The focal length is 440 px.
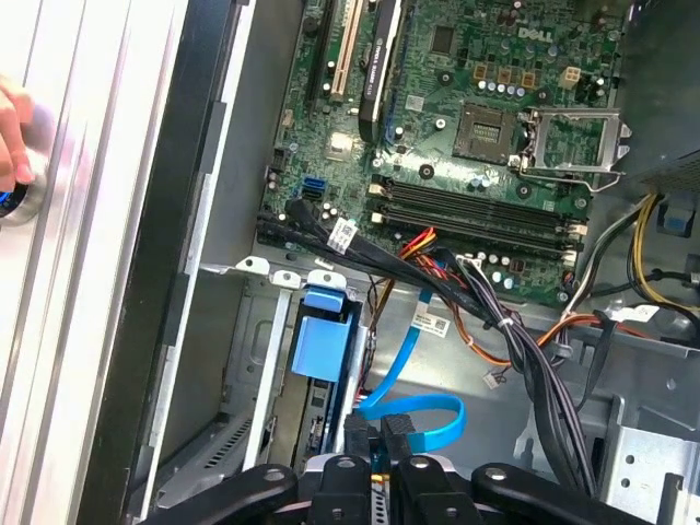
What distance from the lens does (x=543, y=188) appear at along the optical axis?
0.327m

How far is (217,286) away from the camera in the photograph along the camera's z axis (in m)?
0.286

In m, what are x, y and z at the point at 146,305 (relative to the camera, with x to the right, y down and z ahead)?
(-0.084, 0.016, 0.181)

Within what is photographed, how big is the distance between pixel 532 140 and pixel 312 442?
0.264 m

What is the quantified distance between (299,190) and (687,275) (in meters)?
0.302

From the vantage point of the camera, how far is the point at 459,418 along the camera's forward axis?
0.201 metres

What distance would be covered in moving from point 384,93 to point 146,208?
0.160 meters

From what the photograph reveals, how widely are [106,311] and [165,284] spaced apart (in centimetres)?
22.5

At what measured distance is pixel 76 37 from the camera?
0.370 m

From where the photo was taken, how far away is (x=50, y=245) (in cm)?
36.8

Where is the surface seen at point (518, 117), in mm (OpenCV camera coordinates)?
(131, -114, 329)

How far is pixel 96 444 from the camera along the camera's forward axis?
0.593 ft

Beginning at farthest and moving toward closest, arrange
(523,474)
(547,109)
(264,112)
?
(547,109) → (264,112) → (523,474)

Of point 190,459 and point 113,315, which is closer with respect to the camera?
point 190,459

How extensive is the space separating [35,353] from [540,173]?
1.441 feet

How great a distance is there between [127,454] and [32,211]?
28.6 cm

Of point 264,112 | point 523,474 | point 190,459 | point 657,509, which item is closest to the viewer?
point 523,474

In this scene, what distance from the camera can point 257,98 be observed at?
0.278 meters

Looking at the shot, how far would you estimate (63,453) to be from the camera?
363 mm

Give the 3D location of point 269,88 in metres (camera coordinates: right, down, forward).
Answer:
(-0.054, -0.124, 0.298)

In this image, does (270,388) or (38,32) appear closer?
(270,388)

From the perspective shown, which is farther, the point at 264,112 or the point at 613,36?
the point at 613,36

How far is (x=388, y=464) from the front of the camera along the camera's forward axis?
12.9 cm
